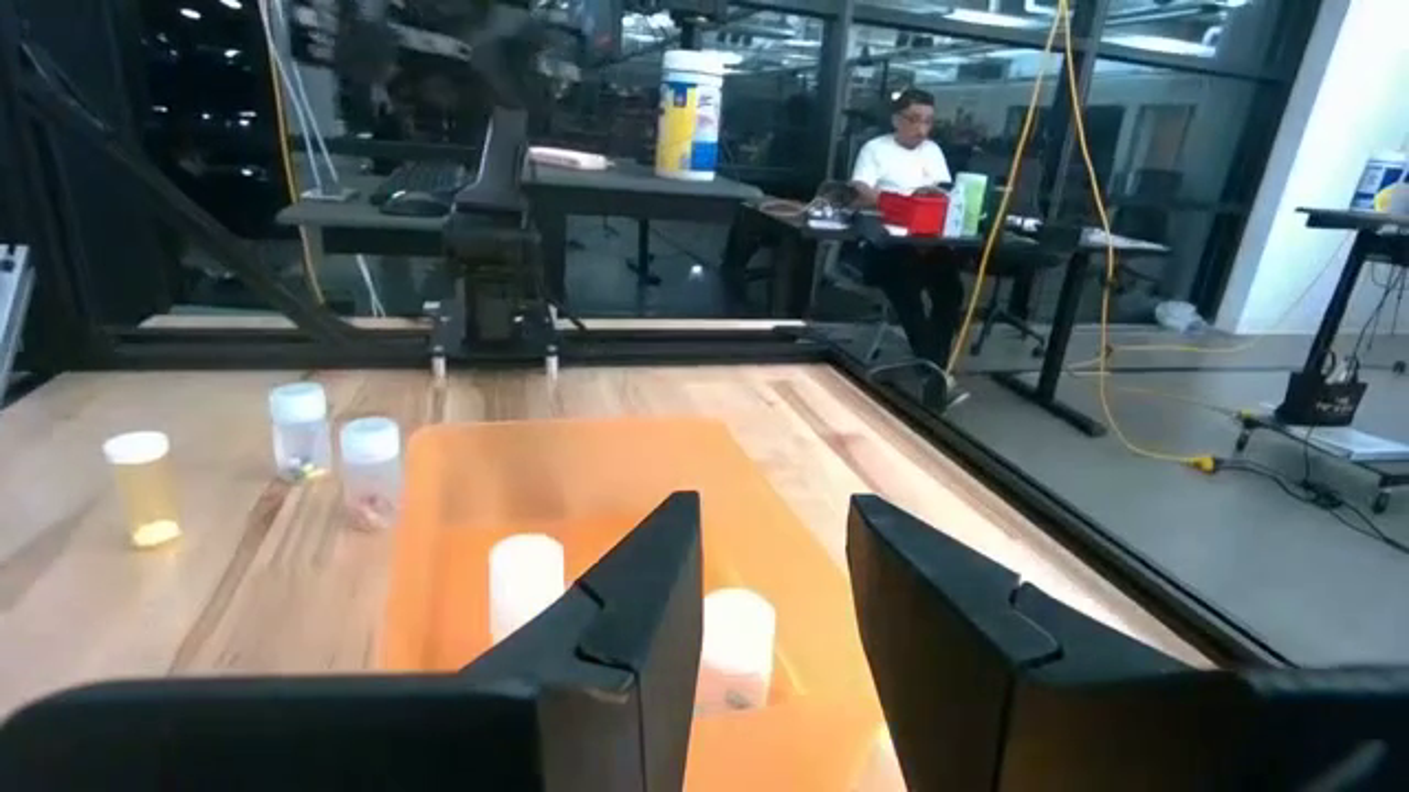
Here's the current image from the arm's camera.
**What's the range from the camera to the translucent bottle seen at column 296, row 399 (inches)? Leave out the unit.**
18

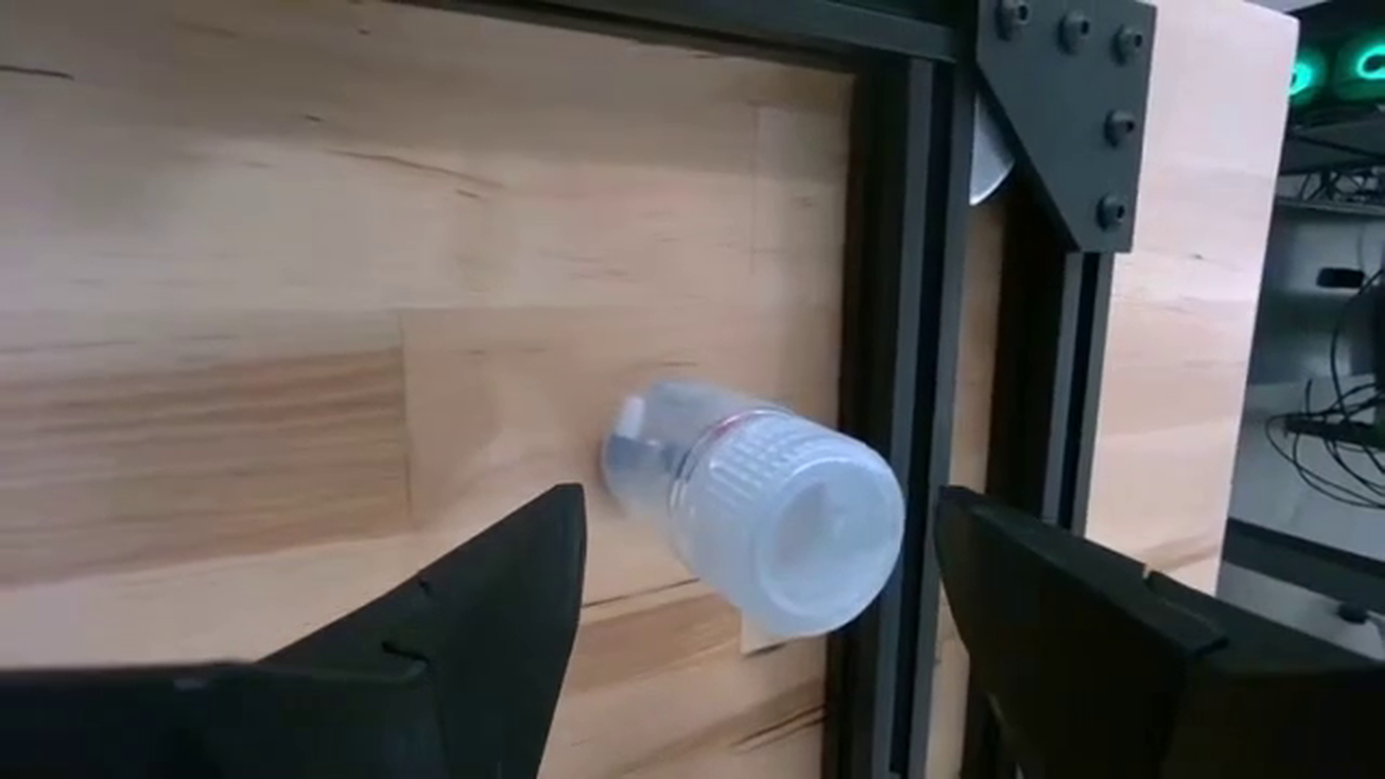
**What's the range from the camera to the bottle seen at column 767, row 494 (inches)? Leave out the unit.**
4

